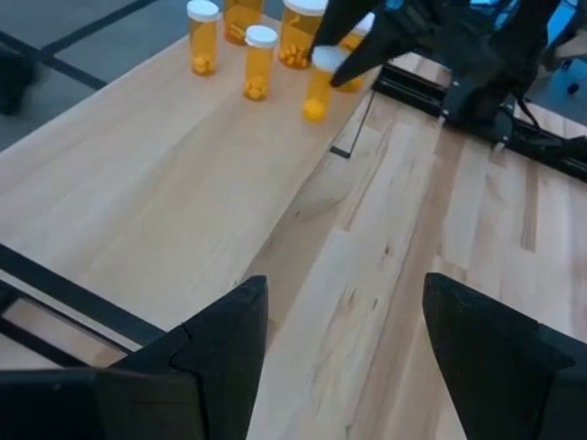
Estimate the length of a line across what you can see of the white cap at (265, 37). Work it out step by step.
Physical span ~ 2.5 cm
Opposite edges: (246, 34), (277, 39)
Apparent span = sqrt((277 - 246)**2 + (39 - 34)**2) = 31 px
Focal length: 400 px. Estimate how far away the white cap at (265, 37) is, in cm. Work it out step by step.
Depth = focal length * physical span / apparent span = 400 * 2.5 / 31 = 32.3 cm
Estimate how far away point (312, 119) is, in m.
0.368
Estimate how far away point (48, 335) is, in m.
0.346
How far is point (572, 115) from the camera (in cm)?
258.2
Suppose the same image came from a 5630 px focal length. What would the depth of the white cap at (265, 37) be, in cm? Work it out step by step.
Depth = focal length * physical span / apparent span = 5630 * 2.5 / 31 = 454.0 cm
